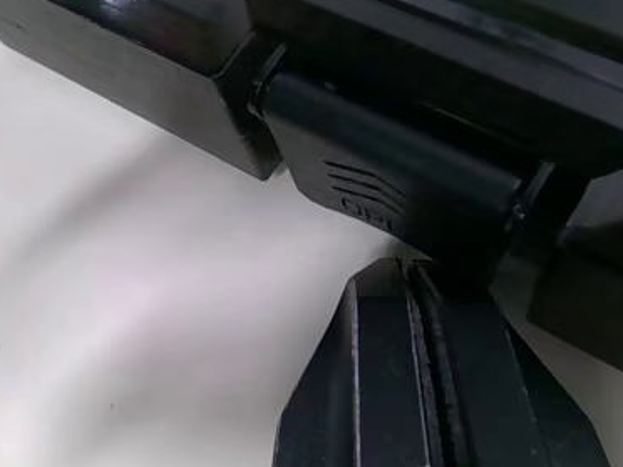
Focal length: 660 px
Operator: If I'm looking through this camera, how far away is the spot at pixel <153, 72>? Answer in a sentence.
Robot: Looking through the camera, the spot at pixel <153, 72> is about 3.5 in away.
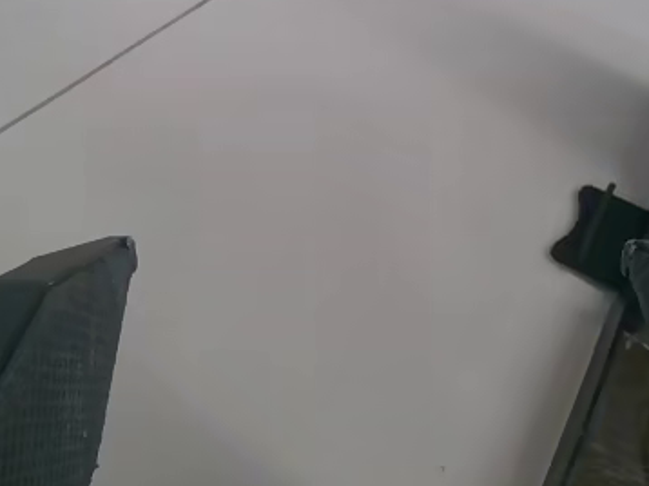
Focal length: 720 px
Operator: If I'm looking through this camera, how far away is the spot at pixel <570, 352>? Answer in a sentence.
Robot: Looking through the camera, the spot at pixel <570, 352> is about 6.8 in away.
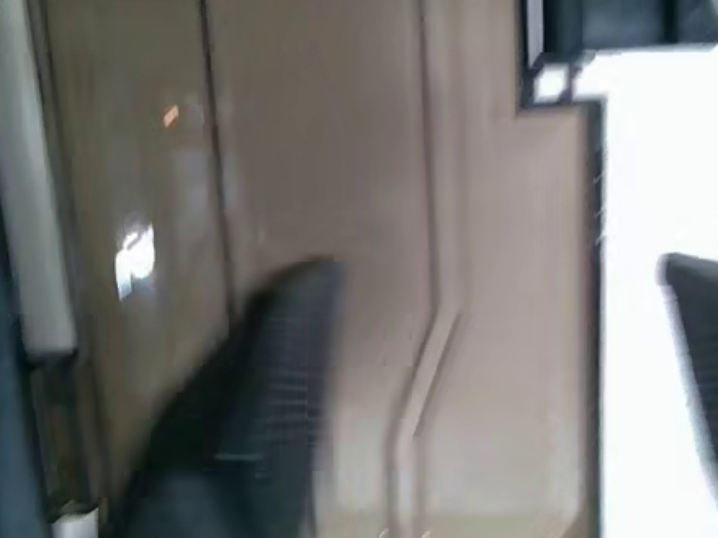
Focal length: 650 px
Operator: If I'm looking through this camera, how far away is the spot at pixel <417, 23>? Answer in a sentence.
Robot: Looking through the camera, the spot at pixel <417, 23> is about 5.4 in away.
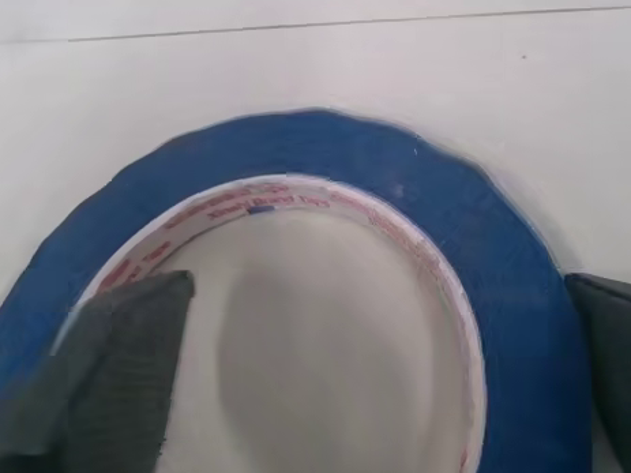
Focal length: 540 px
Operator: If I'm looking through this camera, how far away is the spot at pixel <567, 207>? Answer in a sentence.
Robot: Looking through the camera, the spot at pixel <567, 207> is about 4.5 in away.
